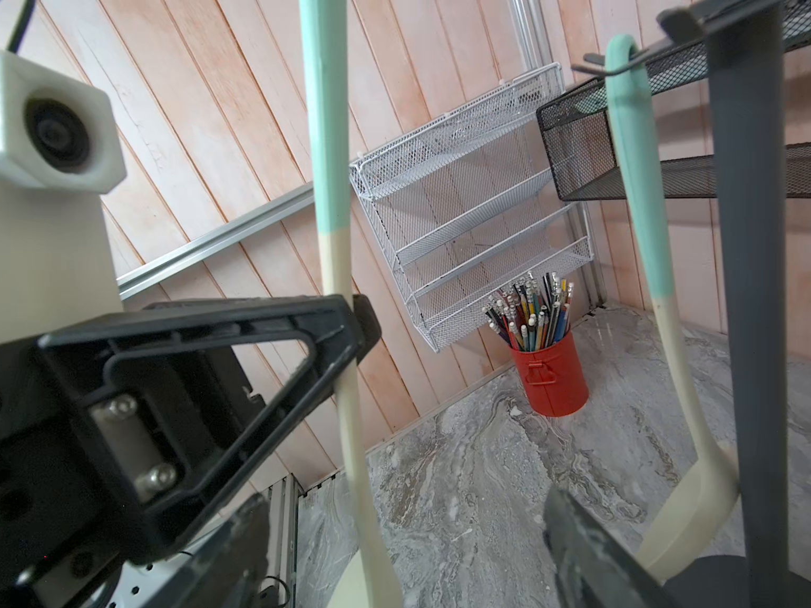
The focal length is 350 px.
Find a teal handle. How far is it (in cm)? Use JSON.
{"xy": [630, 104], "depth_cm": 14.1}
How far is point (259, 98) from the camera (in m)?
0.529
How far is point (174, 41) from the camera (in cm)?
48.9
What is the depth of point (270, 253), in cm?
58.3
